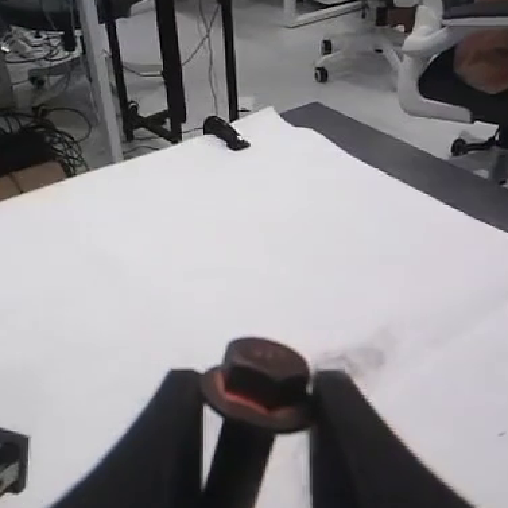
Vertical direction of the bolt @ <263, 372> from the cardboard box @ <30, 178> in the frame: down
Pushing the bolt @ <263, 372> to the cardboard box @ <30, 178> moves it, in depth from the camera, farther
In this photo, the way the cardboard box @ <30, 178> must go, left or right, to reach the bolt @ <263, 372> is right.
